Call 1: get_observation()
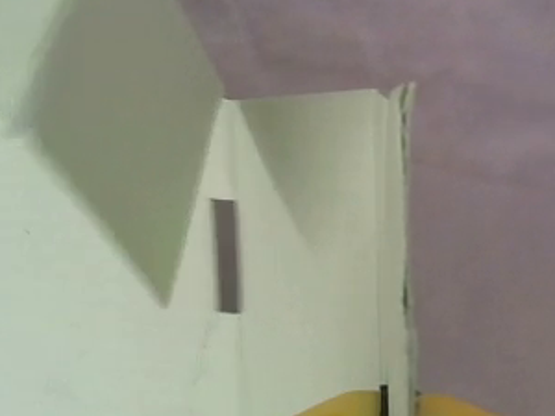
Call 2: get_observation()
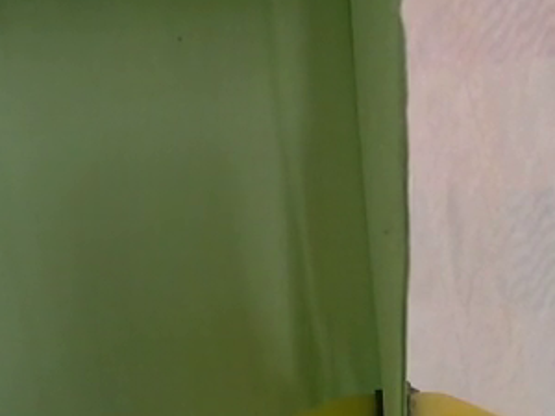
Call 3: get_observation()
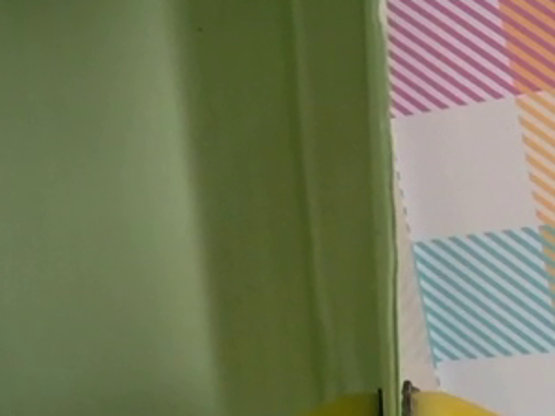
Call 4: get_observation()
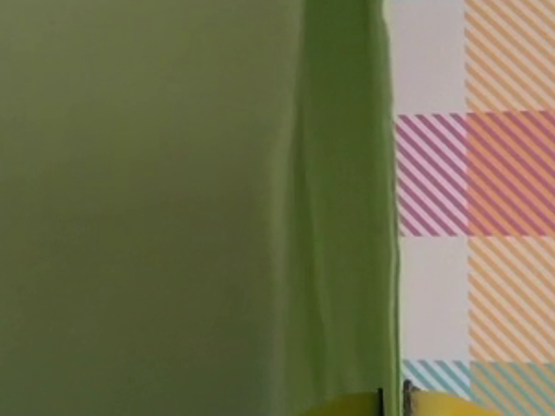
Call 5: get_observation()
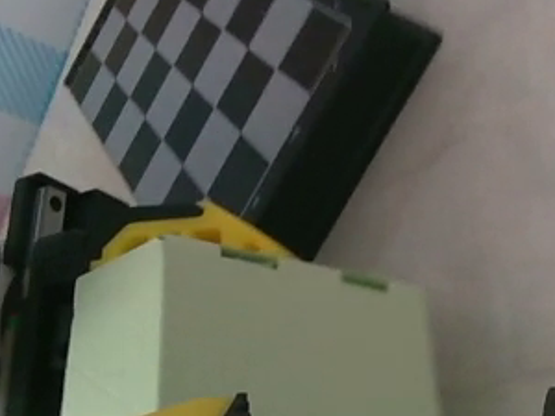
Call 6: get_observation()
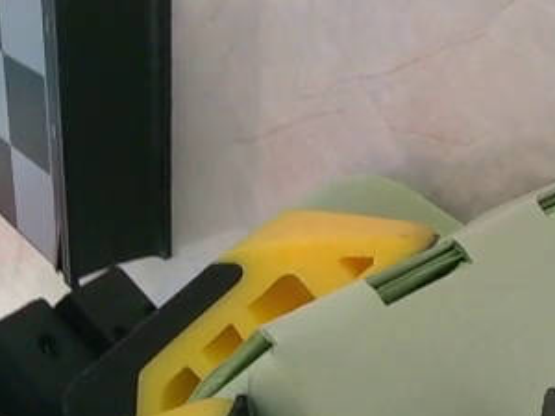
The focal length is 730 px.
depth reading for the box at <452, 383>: 100 mm
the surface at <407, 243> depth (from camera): 132 mm
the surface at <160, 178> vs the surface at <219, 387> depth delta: 204 mm
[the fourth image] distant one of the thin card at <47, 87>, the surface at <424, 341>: the surface at <424, 341>
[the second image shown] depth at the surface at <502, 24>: 314 mm
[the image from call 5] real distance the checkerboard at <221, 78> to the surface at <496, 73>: 178 mm
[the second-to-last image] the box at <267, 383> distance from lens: 207 mm
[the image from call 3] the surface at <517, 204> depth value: 466 mm
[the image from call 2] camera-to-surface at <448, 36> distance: 273 mm
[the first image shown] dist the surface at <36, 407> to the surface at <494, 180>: 108 mm
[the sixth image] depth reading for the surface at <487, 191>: 180 mm
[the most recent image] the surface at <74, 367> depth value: 175 mm
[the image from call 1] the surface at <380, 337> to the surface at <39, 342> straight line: 74 mm
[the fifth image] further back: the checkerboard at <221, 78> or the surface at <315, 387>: the checkerboard at <221, 78>
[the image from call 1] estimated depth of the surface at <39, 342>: 165 mm
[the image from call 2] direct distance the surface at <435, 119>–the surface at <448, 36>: 36 mm
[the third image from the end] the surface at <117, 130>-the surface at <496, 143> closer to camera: the surface at <117, 130>
